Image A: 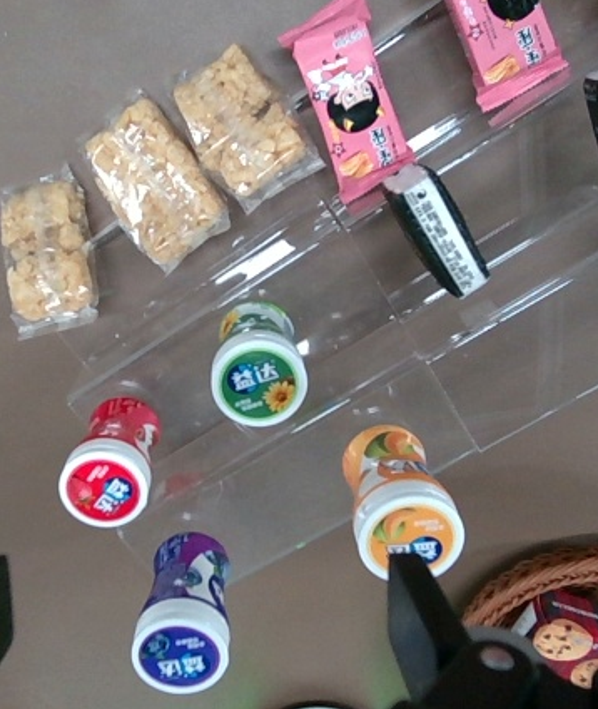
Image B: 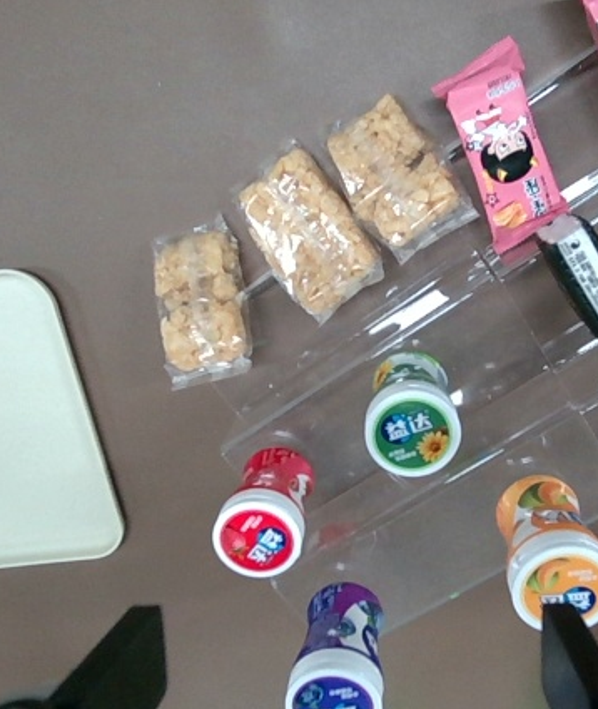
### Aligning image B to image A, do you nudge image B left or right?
left

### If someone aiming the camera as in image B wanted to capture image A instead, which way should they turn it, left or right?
right

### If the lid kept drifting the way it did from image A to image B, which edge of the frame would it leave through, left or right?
right

